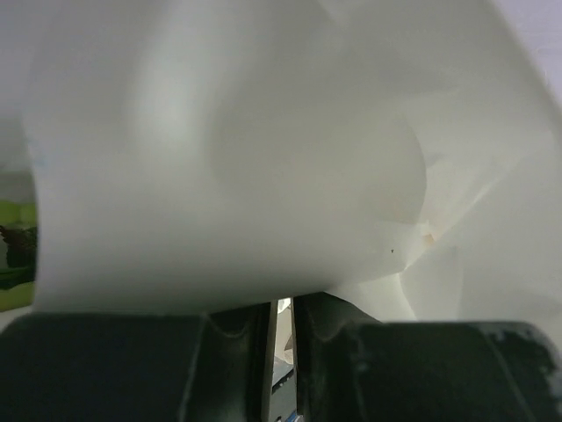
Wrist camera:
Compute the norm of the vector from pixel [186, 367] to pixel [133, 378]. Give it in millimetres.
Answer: Roughly 6 millimetres.
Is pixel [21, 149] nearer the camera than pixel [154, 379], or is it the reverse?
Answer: Pixel [154, 379].
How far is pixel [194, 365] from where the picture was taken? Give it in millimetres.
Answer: Roughly 37 millimetres.
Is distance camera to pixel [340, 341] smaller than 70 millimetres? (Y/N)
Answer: Y.
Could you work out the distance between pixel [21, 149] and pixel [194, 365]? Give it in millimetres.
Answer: Roughly 133 millimetres.
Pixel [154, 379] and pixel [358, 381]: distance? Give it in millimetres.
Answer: Roughly 20 millimetres.
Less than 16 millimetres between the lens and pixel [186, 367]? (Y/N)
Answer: N.
